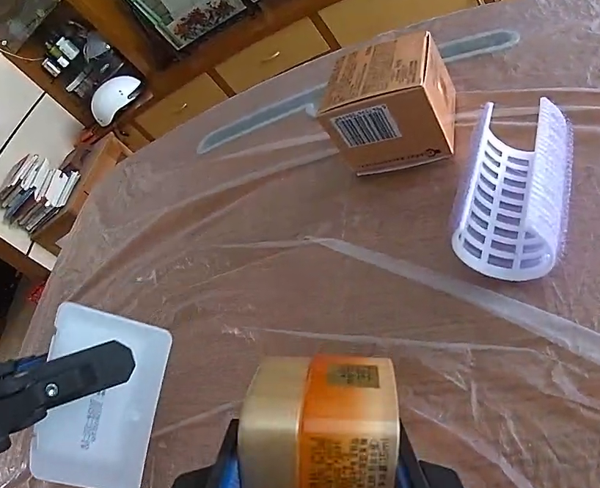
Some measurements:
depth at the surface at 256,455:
0.091 m.
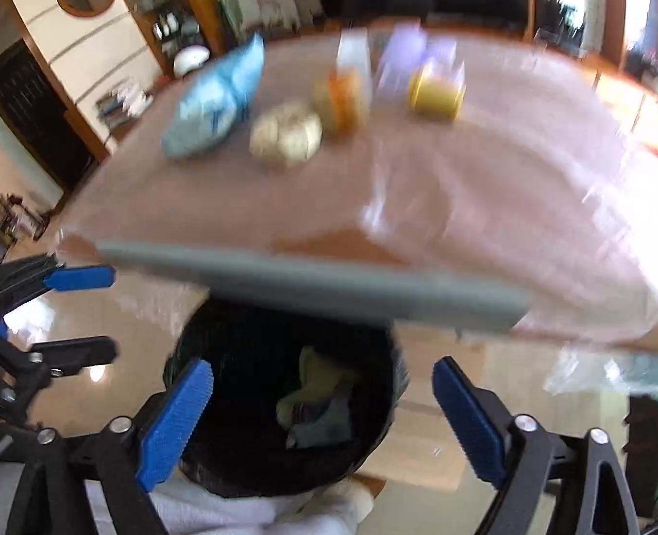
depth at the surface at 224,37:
1.525 m.
